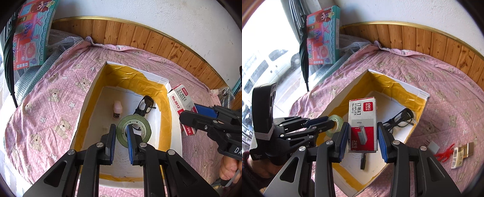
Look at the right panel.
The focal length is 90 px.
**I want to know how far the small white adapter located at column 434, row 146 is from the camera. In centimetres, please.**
19.6 centimetres

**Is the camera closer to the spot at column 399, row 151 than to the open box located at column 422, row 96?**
yes

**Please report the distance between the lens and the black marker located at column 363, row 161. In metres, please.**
0.241 metres

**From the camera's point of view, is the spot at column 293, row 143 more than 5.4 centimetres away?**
yes

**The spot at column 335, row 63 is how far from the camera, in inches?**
23.3 inches

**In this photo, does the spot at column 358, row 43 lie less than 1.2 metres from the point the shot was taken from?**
yes

